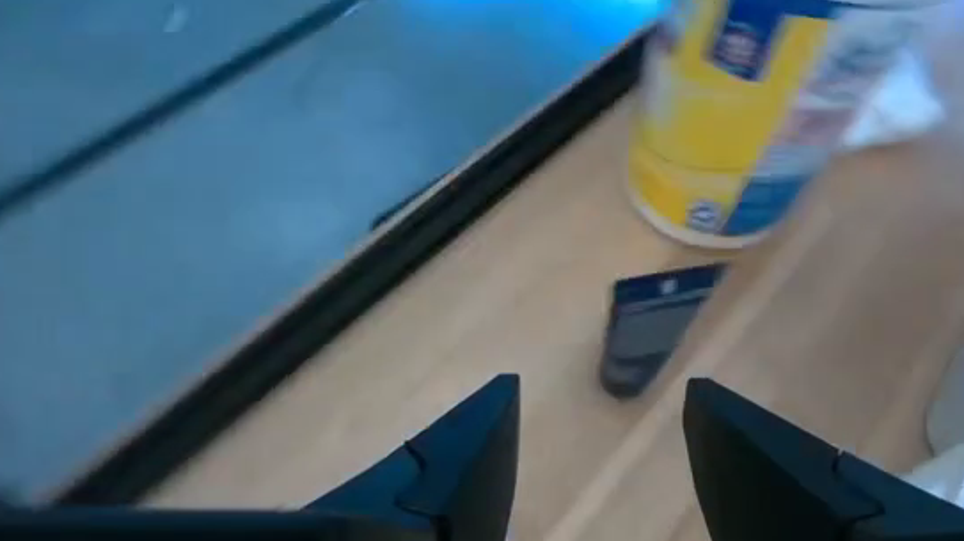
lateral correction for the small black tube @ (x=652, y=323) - right
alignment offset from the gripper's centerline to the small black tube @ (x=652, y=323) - right: 3.2 cm / down: 3.3 cm
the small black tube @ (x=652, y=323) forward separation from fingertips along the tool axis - 12.0 cm
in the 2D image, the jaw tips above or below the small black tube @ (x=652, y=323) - below
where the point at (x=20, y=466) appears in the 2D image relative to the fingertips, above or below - below
